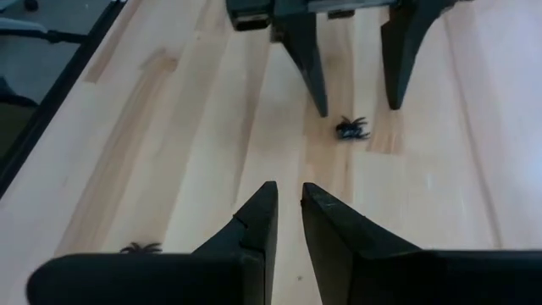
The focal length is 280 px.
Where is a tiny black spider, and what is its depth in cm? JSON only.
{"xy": [349, 130], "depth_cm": 23.5}
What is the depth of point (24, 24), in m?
1.613
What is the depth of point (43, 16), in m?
1.720
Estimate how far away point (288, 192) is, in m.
0.213
